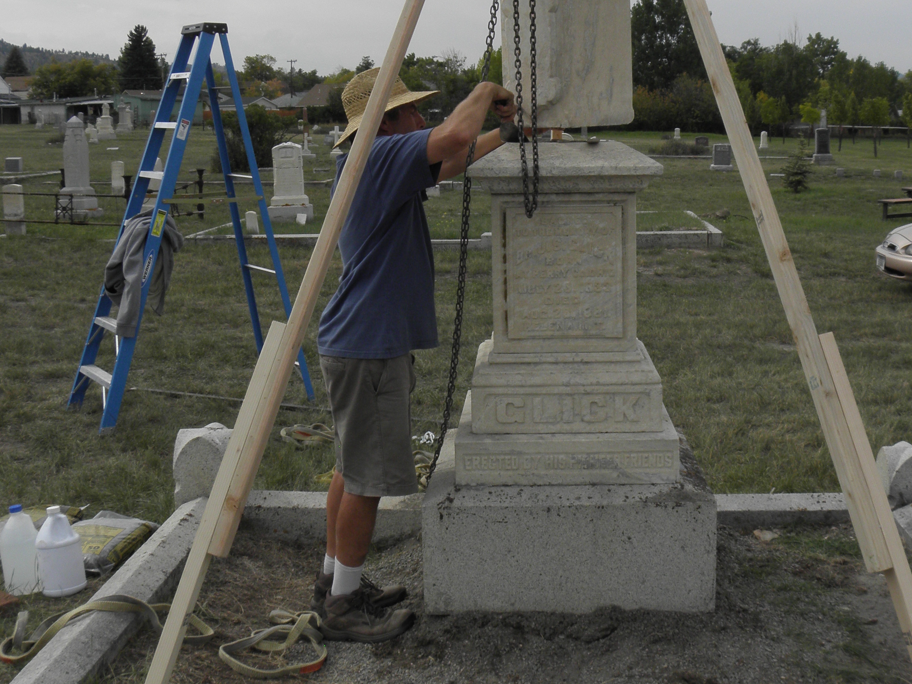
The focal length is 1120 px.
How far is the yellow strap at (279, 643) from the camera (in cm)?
343.0
